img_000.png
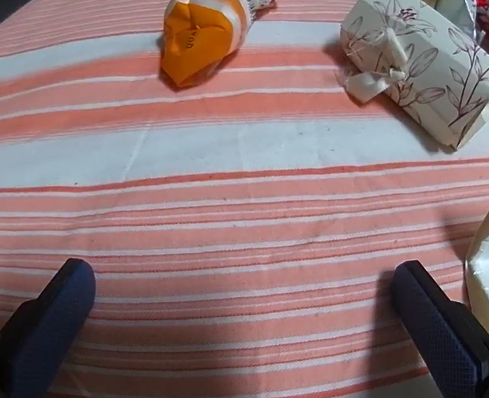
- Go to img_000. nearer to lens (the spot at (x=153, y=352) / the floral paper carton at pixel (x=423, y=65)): The spot at (x=153, y=352)
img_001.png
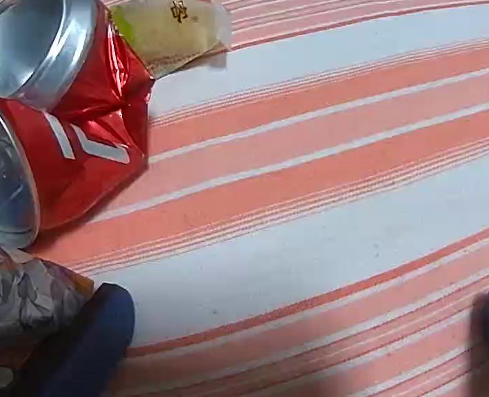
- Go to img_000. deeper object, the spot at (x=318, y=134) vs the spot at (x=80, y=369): The spot at (x=318, y=134)
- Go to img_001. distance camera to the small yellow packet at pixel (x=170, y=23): 15 cm
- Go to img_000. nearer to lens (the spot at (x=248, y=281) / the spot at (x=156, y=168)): The spot at (x=248, y=281)
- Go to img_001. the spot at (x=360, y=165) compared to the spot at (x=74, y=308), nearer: The spot at (x=74, y=308)
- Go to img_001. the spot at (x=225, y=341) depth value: 11 cm
